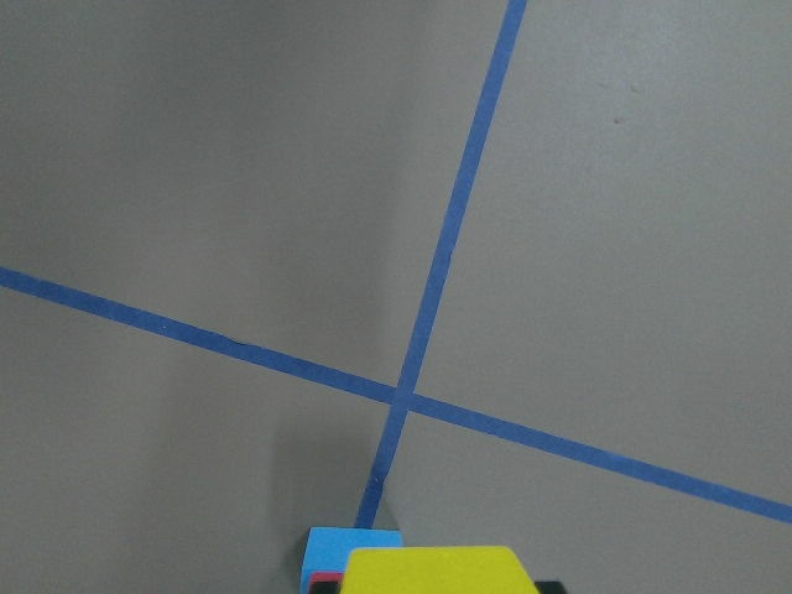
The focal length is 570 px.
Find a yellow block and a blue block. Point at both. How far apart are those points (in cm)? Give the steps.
Yellow block: at (413, 569), depth ≈ 15.6 cm
Blue block: at (328, 550), depth ≈ 28.9 cm
Difference across the image ≈ 6.5 cm
Depth difference = 28.9 - 15.6 = 13.3 cm
Total distance = sqrt(difference across the image^2 + depth difference^2) = sqrt(6.5^2 + 13.3^2) = 14.8 cm
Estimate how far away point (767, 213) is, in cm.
32.9
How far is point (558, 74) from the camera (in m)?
0.324
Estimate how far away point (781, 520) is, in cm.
32.8
